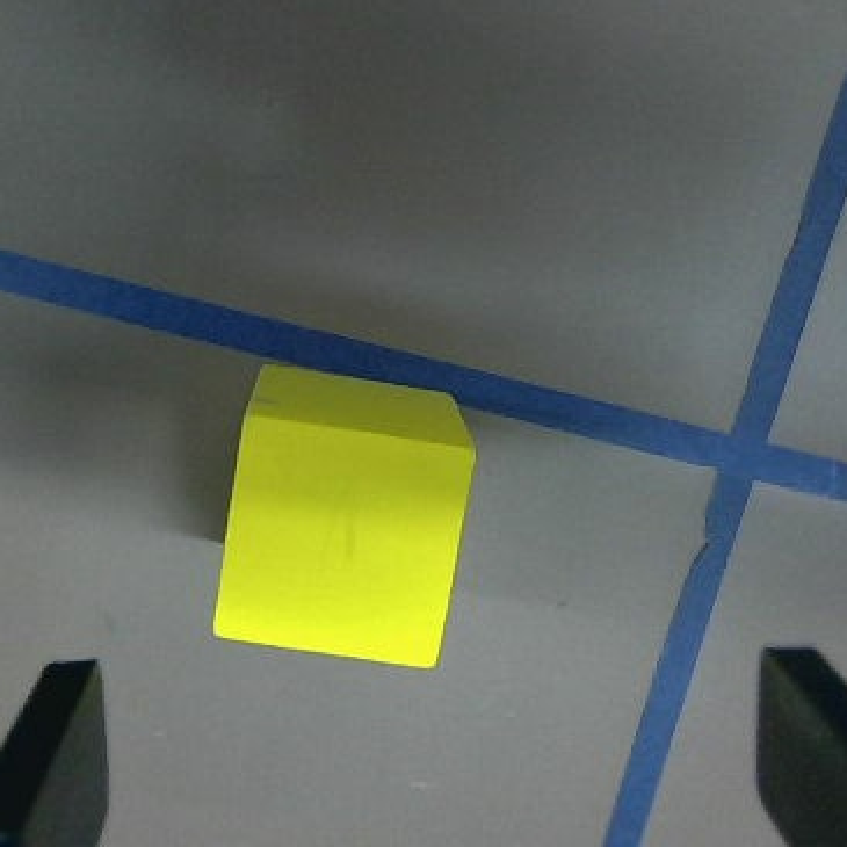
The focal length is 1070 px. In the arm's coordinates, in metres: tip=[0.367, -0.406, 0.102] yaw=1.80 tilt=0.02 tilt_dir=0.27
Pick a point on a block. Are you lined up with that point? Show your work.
Block: pixel (346, 516)
Spot straight below the gripper: (403, 553)
Error right in the image ≈ -0.012 m
Error up in the image ≈ 0.008 m
Image right, in the arm's axes = (cos(yaw), sin(yaw)) = (cos(1.80), sin(1.80)) = (-0.227, 0.974)
Image up, in the arm's axes = (-sin(yaw), cos(yaw)) = (-0.974, -0.227)
Move = error right * image right + error up * image up = -0.012 * (-0.227, 0.974) + 0.008 * (-0.974, -0.227) = (-0.005, -0.014) m
Goal = tip + move = (0.367, -0.406) + (-0.005, -0.014) = (0.362, -0.420) m
Length of the move = sqrt((-0.005)^2 + (-0.014)^2) = 0.015 m
Lined up (within 0.02 m)? 0.015 < 0.02, so yes
